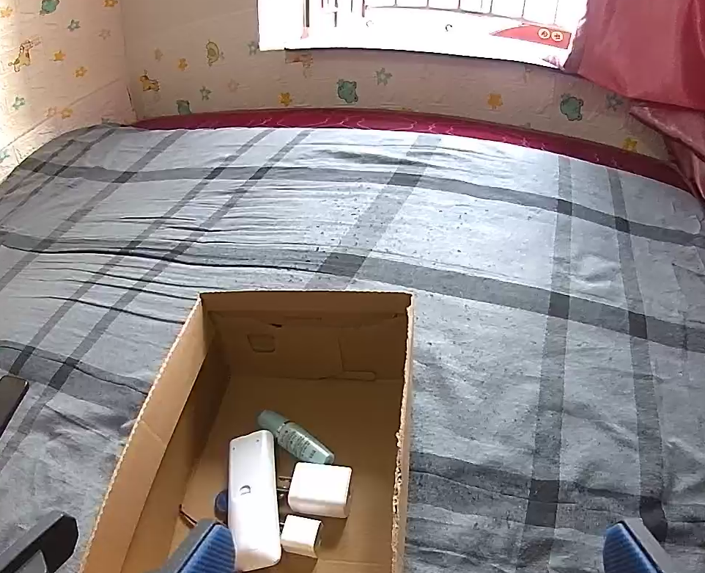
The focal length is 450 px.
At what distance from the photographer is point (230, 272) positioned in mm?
680

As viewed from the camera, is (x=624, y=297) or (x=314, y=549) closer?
(x=314, y=549)

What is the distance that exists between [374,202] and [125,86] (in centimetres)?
146.1

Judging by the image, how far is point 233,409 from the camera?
1.511 feet

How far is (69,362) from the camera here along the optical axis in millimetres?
550

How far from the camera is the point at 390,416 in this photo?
0.437 metres

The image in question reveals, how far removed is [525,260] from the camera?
2.140 feet

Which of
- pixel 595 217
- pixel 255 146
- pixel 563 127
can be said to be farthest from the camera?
pixel 563 127

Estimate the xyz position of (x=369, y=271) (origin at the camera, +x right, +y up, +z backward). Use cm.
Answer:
(2.4, 2.1, -64.2)

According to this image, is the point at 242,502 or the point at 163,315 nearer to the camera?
the point at 242,502

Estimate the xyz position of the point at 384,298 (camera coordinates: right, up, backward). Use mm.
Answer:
(29, -11, -415)

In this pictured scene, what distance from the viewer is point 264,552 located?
303 millimetres

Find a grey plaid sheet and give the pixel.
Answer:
(577, 339)

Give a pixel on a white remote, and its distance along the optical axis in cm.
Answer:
(253, 496), 34.4 cm

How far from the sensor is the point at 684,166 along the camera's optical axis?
3.444 ft

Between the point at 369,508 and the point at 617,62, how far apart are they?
4.081ft

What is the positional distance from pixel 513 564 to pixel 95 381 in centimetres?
53.3

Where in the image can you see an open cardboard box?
[397, 440]

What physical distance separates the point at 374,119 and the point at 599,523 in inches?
50.11

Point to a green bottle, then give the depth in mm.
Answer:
(294, 436), 398 mm

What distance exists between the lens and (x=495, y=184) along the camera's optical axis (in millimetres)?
844
